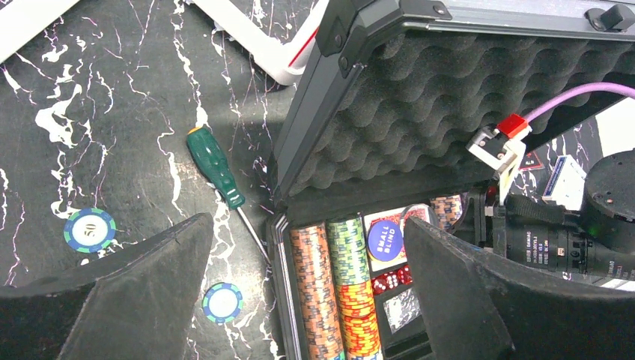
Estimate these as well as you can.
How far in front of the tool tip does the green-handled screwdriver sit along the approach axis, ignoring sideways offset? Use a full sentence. For the fingertips to be even with the green-handled screwdriver, the arm must advance 14.0 centimeters.
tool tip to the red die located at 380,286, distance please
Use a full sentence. Right now, the red die located at 380,286 is 25.9 centimeters from the gripper tips.
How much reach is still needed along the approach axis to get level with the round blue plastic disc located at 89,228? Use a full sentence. Measured along the approach axis, the fingertips are short of the round blue plastic disc located at 89,228 by 7.2 centimeters.
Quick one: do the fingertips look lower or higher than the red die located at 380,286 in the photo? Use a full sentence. The fingertips are higher in the photo.
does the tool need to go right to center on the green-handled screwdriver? no
